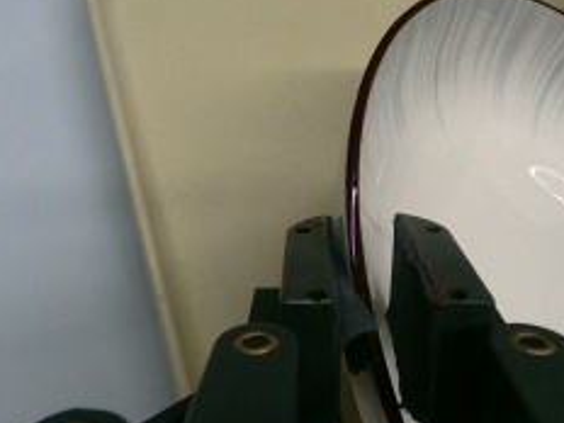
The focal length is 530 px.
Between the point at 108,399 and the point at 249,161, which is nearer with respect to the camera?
the point at 108,399

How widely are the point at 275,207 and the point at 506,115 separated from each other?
0.10 metres

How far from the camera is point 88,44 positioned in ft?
0.74

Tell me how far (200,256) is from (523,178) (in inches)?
5.48

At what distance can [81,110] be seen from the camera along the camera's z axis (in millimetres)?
208

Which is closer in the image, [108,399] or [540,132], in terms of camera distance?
[108,399]

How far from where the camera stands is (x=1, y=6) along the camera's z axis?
8.60 inches

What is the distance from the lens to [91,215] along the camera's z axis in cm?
18.7

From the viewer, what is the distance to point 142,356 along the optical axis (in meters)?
0.17

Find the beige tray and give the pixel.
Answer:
[222,100]

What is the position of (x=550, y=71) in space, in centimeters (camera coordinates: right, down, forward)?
(11.1, -5.8, 21.4)

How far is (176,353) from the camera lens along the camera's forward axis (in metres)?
0.16

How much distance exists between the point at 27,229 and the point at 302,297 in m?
0.13

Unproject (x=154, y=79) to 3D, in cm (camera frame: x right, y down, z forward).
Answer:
(-5.1, -5.3, 21.7)

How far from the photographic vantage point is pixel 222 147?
214mm

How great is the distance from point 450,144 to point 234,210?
0.09m

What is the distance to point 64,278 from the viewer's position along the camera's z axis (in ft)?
0.57
